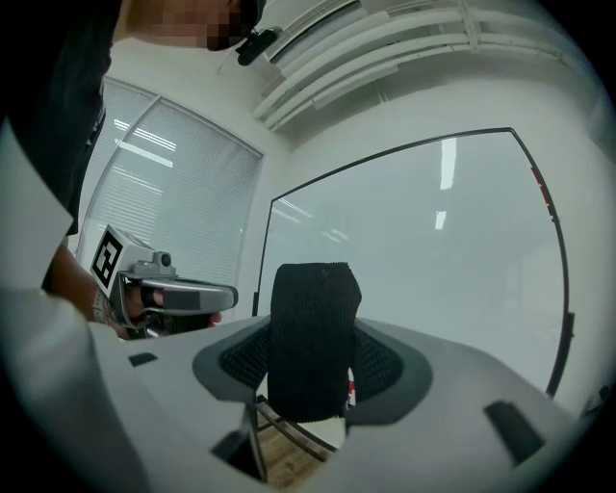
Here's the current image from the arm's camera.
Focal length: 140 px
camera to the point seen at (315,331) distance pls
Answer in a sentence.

The camera is 80 millimetres from the point seen at (315,331).

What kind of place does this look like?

It looks like an indoor room with white walls, such as an office or a lab.

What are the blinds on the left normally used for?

They are used to control light and give privacy at a window.

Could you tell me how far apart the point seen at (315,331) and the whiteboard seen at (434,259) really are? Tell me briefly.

~405 millimetres

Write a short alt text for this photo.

A fisheye view past a grey gripper holding a dark object, with a person at the left holding a similar device.

